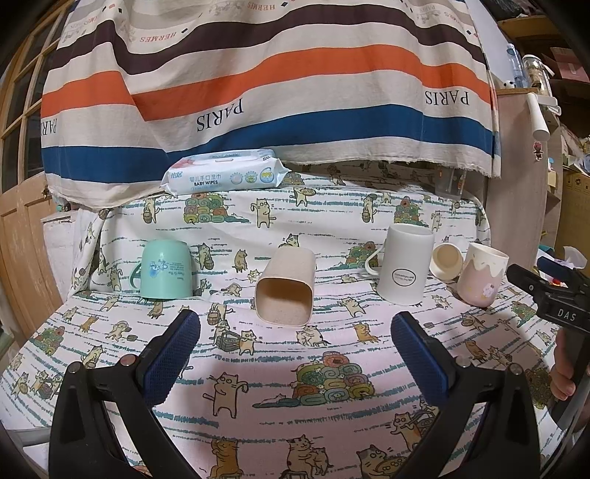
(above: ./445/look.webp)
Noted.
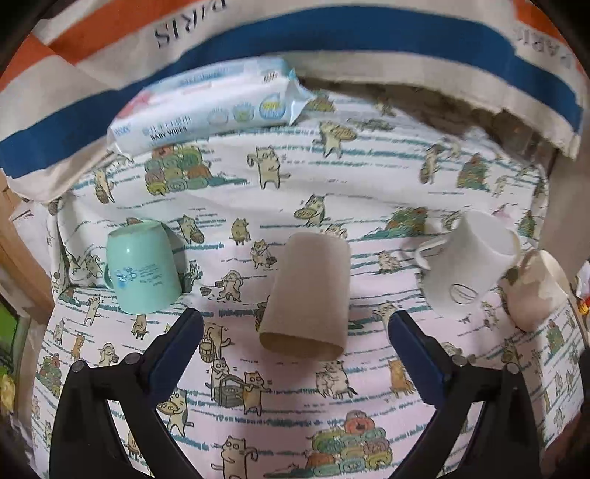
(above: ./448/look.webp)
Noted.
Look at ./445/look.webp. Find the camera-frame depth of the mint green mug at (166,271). The camera is 293 millimeters from the mint green mug at (166,271).
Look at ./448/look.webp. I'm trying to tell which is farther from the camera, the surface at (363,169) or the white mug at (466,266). The surface at (363,169), it's more distant.
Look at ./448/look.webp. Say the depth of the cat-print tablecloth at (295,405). About 163 millimeters.
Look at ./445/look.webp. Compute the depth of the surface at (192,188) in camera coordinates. 341 millimeters, roughly.
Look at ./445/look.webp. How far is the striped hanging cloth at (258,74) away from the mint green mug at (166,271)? Best guess: 398 millimeters.
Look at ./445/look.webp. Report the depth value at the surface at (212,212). I'd say 359 millimeters.
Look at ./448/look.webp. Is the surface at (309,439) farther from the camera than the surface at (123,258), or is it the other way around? The surface at (123,258) is the more distant one.
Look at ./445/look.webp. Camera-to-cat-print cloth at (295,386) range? Depth: 182 millimeters.
